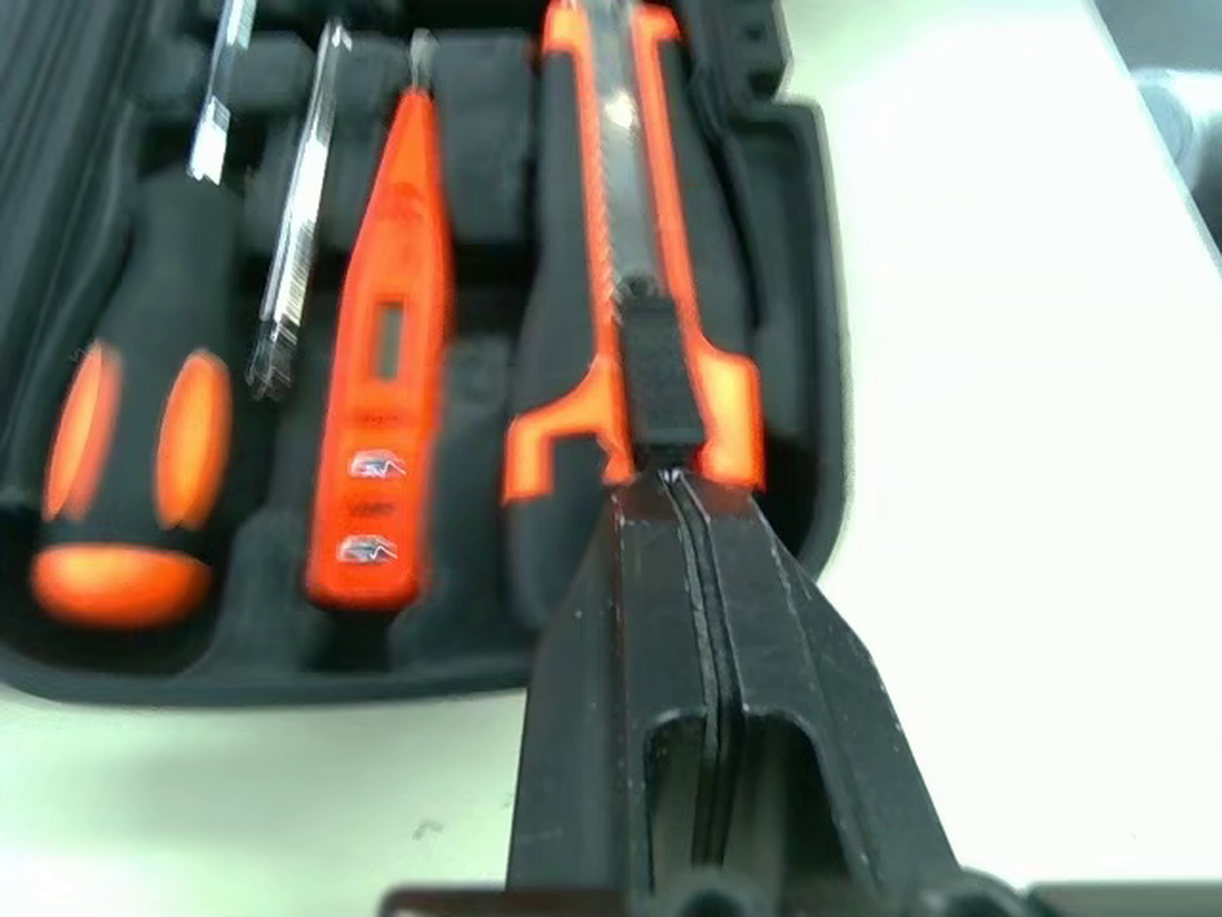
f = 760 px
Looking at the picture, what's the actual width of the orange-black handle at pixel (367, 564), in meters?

0.018

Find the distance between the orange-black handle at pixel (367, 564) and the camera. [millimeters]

116

